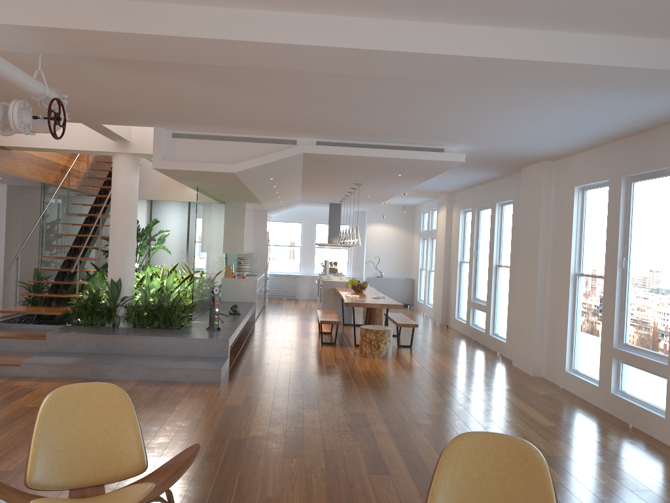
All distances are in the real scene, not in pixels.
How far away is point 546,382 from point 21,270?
1004 cm

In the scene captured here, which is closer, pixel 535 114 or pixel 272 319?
pixel 535 114

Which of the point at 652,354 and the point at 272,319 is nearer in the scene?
the point at 652,354

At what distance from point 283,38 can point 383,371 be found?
490 centimetres

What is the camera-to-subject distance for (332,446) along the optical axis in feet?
14.5

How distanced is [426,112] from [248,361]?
4.04 metres

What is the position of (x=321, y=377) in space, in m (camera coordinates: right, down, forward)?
(-0.15, 1.45, 6.70)

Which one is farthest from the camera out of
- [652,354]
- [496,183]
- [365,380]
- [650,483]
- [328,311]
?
[328,311]

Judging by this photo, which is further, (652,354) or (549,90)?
(652,354)

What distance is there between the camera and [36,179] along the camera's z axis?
8.27m

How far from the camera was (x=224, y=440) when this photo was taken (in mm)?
4440

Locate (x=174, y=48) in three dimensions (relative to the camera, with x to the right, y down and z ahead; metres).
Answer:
(-0.93, -1.18, 3.37)

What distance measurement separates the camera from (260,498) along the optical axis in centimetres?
346

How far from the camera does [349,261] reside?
16431 mm

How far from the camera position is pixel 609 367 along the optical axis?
227 inches

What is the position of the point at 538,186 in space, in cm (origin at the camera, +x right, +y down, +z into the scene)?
(259, -83, 740)

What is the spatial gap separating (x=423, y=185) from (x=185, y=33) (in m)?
7.79

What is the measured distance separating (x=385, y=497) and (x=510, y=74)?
2.70m

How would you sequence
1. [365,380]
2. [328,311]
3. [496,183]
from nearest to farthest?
[365,380] < [496,183] < [328,311]

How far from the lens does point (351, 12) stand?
3164 millimetres

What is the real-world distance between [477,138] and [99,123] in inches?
157

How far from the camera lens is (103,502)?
8.45 feet

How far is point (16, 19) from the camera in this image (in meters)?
3.10
